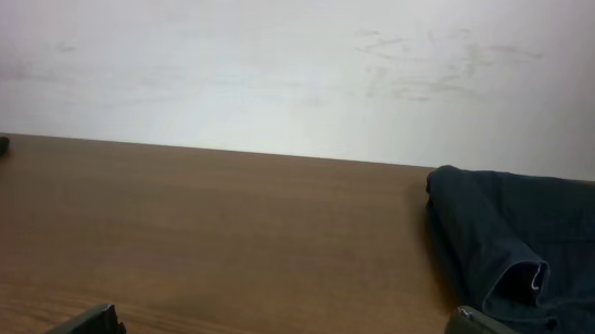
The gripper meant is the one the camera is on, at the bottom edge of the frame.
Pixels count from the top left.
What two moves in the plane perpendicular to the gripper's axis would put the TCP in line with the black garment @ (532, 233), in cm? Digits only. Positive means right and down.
(25.4, 11.3)
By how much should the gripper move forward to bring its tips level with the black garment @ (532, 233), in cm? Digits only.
23.8
